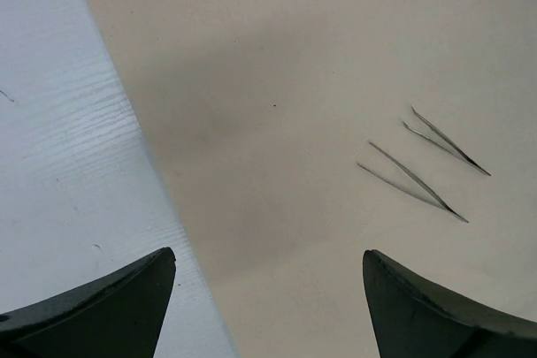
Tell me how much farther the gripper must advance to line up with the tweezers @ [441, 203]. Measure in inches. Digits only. 5.5
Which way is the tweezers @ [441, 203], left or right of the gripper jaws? right
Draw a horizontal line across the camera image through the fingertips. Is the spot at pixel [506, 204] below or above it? above
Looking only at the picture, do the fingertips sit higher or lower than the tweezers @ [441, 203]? lower
